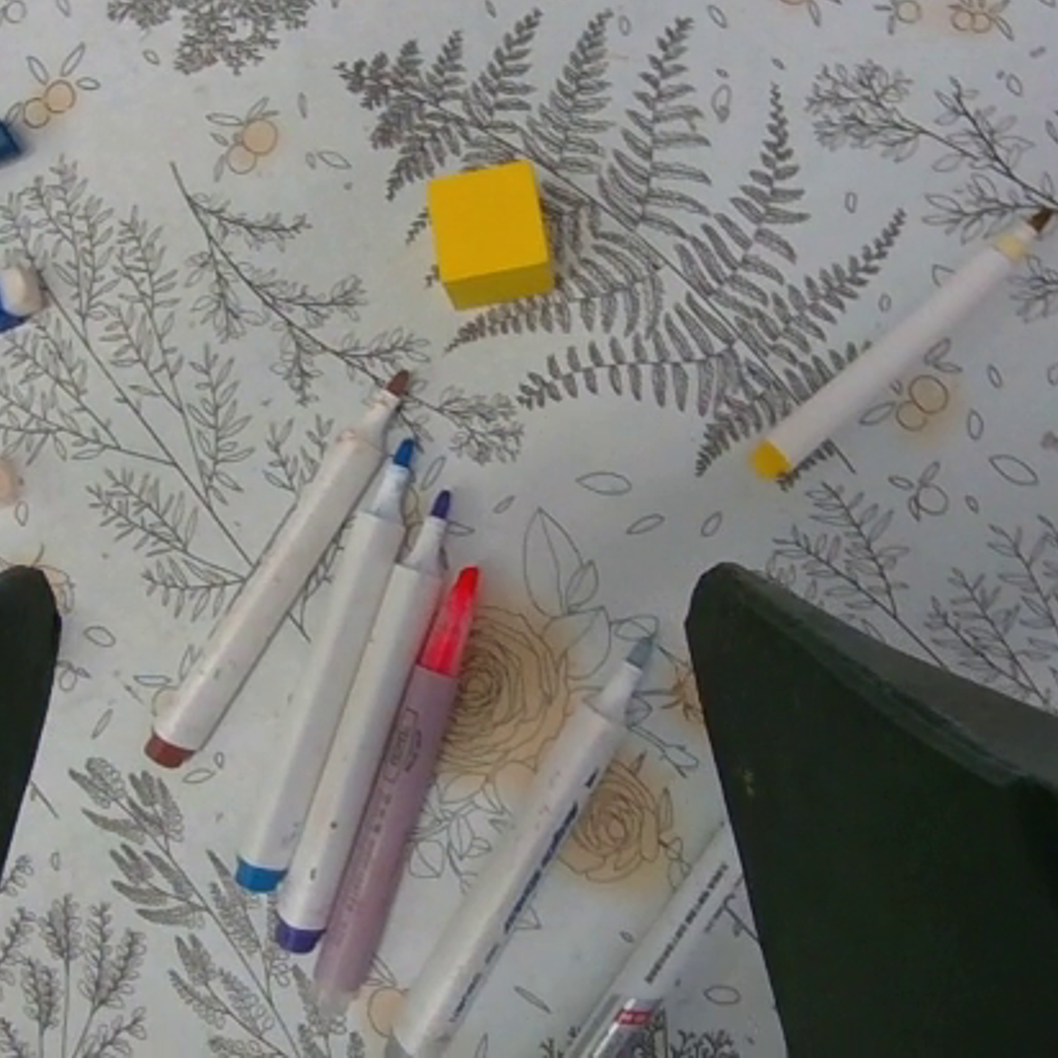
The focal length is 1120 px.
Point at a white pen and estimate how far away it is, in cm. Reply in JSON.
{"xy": [186, 722], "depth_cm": 26.6}
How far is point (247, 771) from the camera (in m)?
0.27
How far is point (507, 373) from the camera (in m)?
0.27
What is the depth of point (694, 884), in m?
0.24
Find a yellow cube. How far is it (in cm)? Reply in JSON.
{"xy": [481, 204], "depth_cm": 25.6}
